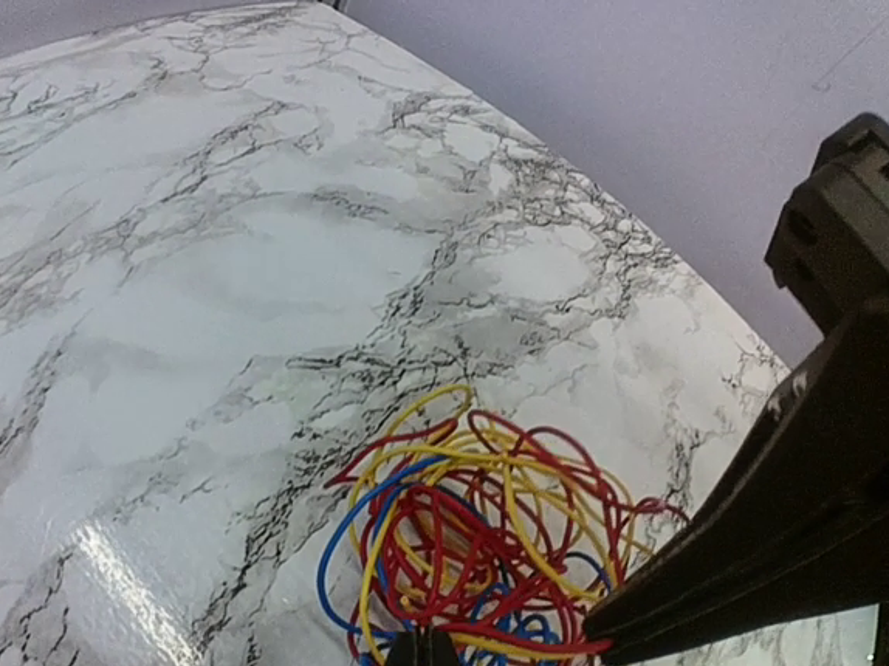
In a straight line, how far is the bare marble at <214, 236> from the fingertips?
~192 mm
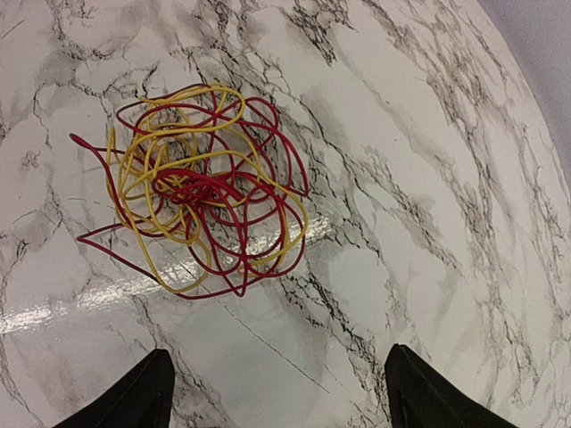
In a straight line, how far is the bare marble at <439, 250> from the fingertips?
~176 mm
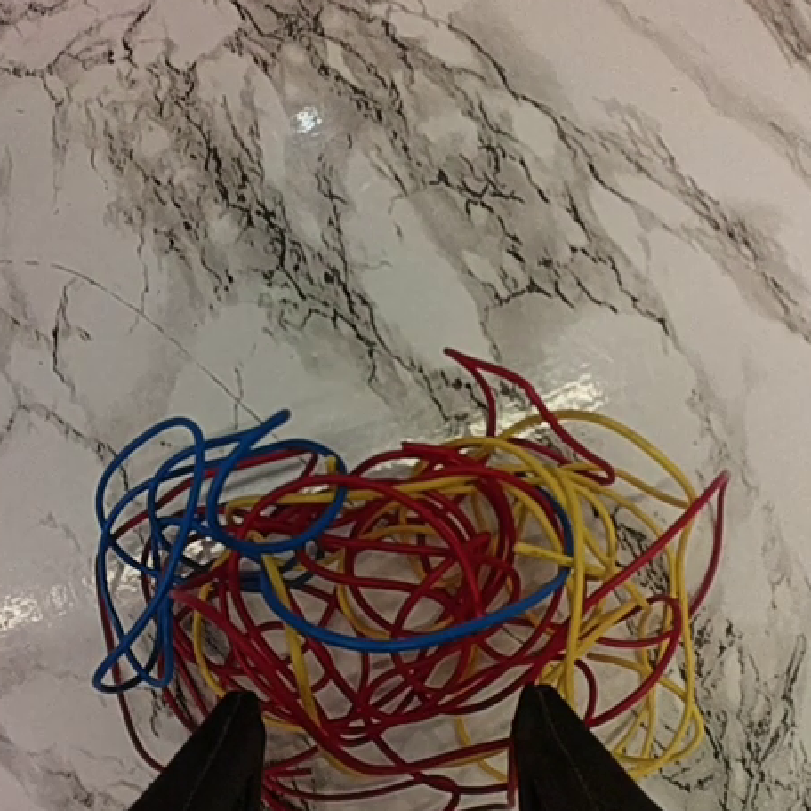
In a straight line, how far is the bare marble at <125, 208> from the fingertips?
~154 mm
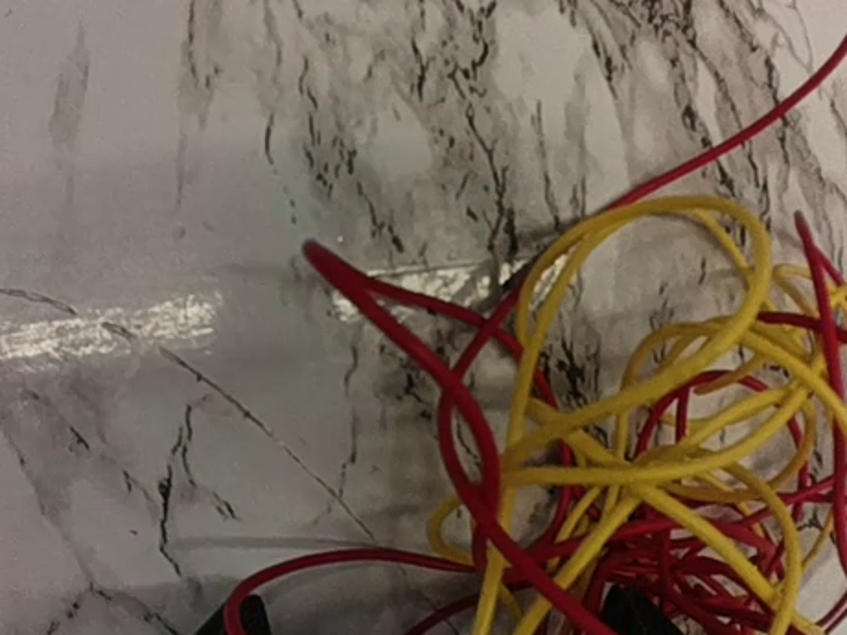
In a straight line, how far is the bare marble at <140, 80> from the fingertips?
~99 mm
